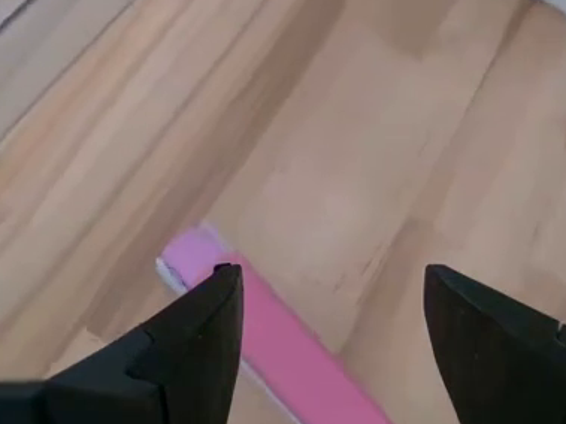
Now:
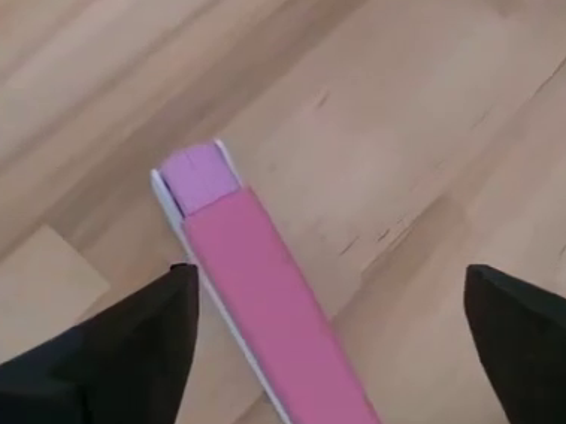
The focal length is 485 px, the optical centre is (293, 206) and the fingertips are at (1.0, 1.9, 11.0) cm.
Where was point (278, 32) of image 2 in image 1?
[235, 122]
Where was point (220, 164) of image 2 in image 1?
[209, 241]
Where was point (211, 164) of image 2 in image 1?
[202, 243]
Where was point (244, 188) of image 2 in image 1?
[233, 254]
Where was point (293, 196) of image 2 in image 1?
[280, 253]
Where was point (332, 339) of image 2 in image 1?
[341, 369]
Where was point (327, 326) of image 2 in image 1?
[335, 359]
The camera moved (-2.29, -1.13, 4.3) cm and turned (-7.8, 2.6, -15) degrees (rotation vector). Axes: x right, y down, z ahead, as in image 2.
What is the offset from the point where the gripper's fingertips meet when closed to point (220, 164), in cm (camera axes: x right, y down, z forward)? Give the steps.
In image 1: (209, 241)
Lens distortion: small
Without the rotation = (209, 241) rotated by (7.8, -2.6, 15) degrees = (188, 150)
Shift in x = 188 - 220 = -32 px
Pixels from centre = 188 - 293 = -105 px
Depth = (focal length * move right - pixels from centre * move ahead) / shift = (485 * (-2.29) - (-105) * 4.3) / (-32) = (-1110.65 - (-451.5)) / (-32) = -659.15 / (-32) = 20.6 cm
Right of the camera = (x - centre x) * depth / focal length = (220 - 293) * 20.6 / 485 = -3.1 cm
Down from the camera = (y - centre y) * depth / focal length = (164 - 206) * 20.6 / 485 = -1.8 cm
From the fingertips = (right, down, depth) - fingertips = (-3.1, -1.8, 20.6) - (1.0, 1.9, 11.0) = (-4.1, -3.7, 9.6) cm
Between the fingers? no
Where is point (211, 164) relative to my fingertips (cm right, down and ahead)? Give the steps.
In image 1: (202, 243)
Lens distortion: small
Without the rotation = (202, 243) rotated by (7.8, -2.6, 15) degrees = (181, 150)
Shift in x = 181 - 211 = -30 px
Pixels from centre = 181 - 293 = -112 px
Depth = (focal length * move right - pixels from centre * move ahead) / shift = (485 * (-2.29) - (-112) * 4.3) / (-30) = (-1110.65 - (-481.6)) / (-30) = -629.05 / (-30) = 21.0 cm
Right of the camera = (x - centre x) * depth / focal length = (211 - 293) * 21.0 / 485 = -3.6 cm
Down from the camera = (y - centre y) * depth / focal length = (164 - 206) * 21.0 / 485 = -1.8 cm
From the fingertips = (right, down, depth) - fingertips = (-3.6, -1.8, 21.0) - (1.0, 1.9, 11.0) = (-4.6, -3.7, 10.0) cm
Between the fingers? no
